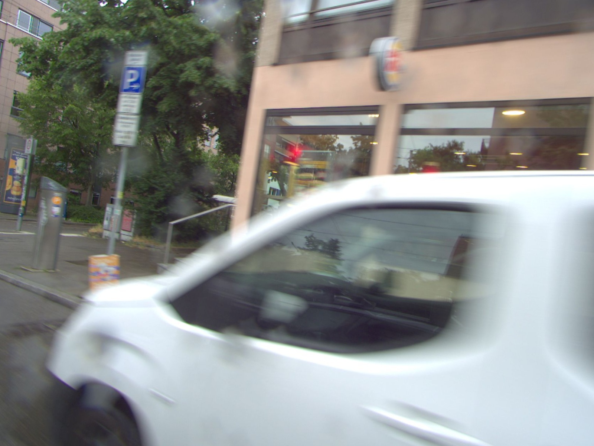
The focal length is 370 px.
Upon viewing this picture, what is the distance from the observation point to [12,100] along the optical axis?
30.0 metres

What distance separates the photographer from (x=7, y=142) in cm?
3002

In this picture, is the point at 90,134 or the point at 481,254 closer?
the point at 481,254

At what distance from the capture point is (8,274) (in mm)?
6819

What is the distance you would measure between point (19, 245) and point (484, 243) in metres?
13.0

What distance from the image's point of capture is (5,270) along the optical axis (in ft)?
23.3

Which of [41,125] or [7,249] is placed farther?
[41,125]

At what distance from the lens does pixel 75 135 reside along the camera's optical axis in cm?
2485

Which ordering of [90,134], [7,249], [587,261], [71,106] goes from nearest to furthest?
[587,261] → [7,249] → [71,106] → [90,134]

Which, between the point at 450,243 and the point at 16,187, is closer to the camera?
the point at 450,243

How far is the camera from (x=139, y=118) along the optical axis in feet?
19.6

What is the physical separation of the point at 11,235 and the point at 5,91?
892 inches

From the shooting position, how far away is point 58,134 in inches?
966

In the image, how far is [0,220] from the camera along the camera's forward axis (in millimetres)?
20368

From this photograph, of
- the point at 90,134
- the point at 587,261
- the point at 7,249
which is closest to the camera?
the point at 587,261

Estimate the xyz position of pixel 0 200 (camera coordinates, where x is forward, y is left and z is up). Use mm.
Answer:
(30087, 23542, 1706)

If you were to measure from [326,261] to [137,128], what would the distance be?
4.87 m

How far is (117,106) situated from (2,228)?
14162mm

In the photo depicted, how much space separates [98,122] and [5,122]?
413 inches

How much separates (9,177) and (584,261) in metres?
30.6

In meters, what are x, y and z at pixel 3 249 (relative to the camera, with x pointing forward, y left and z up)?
(9.60, 7.46, -0.67)

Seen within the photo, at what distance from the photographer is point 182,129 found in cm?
1333

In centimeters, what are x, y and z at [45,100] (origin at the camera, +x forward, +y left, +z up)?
(2535, 1680, 784)
